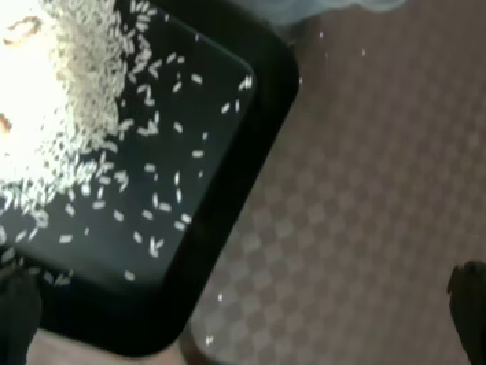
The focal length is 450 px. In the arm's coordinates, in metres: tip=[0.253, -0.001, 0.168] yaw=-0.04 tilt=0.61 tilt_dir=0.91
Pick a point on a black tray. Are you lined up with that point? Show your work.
Black tray: at (122, 314)
Spot straight below the gripper: (125, 194)
Gap right in the picture: about -0.001 m
Gap up in the picture: about -0.068 m
Picture right, in the arm's axes = (cos(yaw), sin(yaw)) = (cos(-0.04), sin(-0.04)) = (0.999, -0.040)
Picture up, in the arm's axes = (-sin(yaw), cos(yaw)) = (0.040, 0.999)
Move = gap right * picture right + gap up * picture up = -0.001 * (0.999, -0.040) + (-0.068) * (0.040, 0.999) = (-0.004, -0.068) m
Target = tip + move = (0.253, -0.001) + (-0.004, -0.068) = (0.249, -0.069) m
Distance to move = sqrt((-0.004)^2 + (-0.068)^2) = 0.068 m
Lined up (within 0.02 m)? 0.068 >= 0.02, so no
